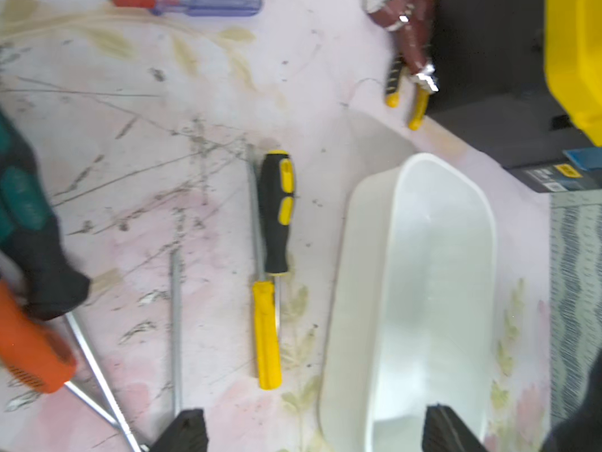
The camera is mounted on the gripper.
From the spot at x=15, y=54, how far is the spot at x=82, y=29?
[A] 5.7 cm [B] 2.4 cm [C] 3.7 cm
[C] 3.7 cm
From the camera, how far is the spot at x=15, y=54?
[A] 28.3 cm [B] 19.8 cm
[B] 19.8 cm
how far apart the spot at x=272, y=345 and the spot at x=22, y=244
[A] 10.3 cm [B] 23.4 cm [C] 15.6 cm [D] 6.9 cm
[C] 15.6 cm
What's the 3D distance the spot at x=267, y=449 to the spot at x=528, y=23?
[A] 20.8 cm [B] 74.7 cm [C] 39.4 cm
[C] 39.4 cm
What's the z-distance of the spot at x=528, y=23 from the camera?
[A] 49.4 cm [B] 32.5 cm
[B] 32.5 cm
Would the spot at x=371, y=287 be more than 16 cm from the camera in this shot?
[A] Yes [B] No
[A] Yes
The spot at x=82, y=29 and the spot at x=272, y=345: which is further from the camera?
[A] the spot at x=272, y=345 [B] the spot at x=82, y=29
[A] the spot at x=272, y=345
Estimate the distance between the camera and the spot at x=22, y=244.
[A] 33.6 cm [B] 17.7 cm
[B] 17.7 cm
